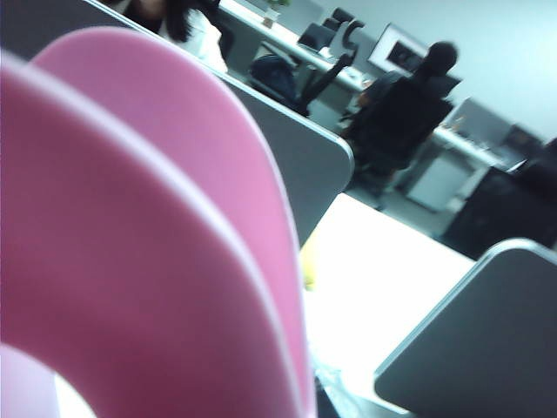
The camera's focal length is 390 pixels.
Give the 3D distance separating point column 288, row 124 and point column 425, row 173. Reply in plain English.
roughly 425.1 centimeters
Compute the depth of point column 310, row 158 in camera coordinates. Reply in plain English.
Point column 310, row 158 sits about 47.0 centimeters away.
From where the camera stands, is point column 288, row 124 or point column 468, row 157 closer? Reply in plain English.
Closer: point column 288, row 124
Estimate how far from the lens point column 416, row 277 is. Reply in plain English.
Roughly 106.3 centimeters.
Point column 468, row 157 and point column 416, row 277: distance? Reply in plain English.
367.6 centimeters
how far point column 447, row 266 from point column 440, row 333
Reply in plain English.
~74.7 centimeters
